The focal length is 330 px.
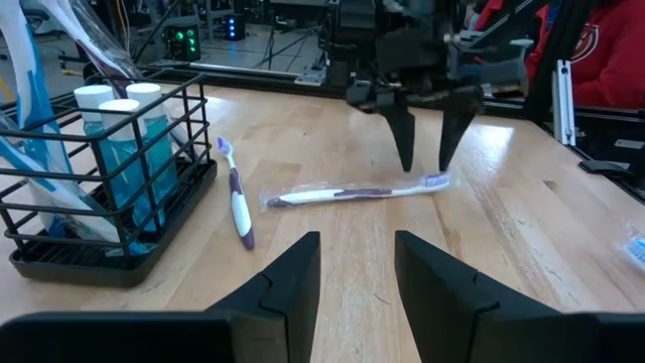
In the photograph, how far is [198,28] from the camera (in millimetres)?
4606

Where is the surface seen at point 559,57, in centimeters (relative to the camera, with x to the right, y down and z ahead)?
(39.4, -21.3, 54.2)

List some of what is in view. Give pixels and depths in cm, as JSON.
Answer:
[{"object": "purple-handled toothbrush", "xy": [352, 192], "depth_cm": 31.9}]

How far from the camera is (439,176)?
0.352m

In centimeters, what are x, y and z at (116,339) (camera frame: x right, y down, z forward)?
(-2.3, 1.7, 3.6)

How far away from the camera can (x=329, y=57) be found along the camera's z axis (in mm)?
609

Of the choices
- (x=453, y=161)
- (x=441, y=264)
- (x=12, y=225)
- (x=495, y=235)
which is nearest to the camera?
(x=441, y=264)

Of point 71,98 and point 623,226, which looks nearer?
point 623,226

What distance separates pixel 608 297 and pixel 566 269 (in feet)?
0.096

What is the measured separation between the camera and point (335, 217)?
11.48 inches

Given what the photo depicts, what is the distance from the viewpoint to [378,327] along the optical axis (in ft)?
0.643

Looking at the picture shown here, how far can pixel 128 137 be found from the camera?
199 millimetres

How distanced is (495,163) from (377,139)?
0.155 meters

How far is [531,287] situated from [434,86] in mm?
198

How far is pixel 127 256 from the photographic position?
198 millimetres

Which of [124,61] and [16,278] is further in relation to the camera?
[124,61]

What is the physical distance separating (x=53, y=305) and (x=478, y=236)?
0.309 meters

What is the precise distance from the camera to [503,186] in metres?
0.365
